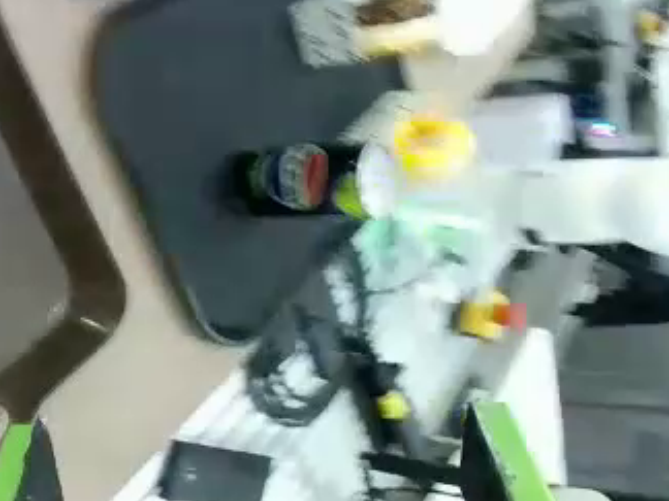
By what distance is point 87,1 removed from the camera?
421 mm

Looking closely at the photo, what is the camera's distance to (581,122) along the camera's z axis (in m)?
2.994

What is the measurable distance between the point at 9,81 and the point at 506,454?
34.4 cm

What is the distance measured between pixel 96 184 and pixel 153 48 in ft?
0.332

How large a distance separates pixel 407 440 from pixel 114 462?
626 millimetres

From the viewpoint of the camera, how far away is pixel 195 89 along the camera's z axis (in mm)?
500

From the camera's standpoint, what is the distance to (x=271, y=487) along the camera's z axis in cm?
84.5

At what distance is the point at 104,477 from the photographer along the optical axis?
45.7 cm

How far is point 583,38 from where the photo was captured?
303.0 cm

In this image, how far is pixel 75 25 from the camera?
41.5cm

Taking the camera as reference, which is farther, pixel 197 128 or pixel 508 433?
pixel 197 128

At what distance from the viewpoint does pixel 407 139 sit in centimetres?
63.2

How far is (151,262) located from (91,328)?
0.230 feet

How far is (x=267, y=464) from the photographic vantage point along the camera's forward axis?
818mm

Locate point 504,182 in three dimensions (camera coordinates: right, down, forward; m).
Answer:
(0.261, -0.100, 1.119)

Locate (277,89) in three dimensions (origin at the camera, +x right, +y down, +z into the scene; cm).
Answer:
(-4.3, -12.5, 57.3)

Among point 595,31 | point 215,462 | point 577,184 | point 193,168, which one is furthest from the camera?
point 595,31

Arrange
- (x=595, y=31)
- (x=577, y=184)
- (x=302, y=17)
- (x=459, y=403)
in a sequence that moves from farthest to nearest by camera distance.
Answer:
1. (x=595, y=31)
2. (x=459, y=403)
3. (x=577, y=184)
4. (x=302, y=17)

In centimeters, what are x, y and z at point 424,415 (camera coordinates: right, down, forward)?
(14.4, 25.7, 114.9)

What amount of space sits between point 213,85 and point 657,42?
124.05 inches

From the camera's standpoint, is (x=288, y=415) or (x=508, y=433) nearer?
(x=508, y=433)

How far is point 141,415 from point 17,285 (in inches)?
5.33

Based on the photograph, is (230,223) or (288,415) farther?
(288,415)
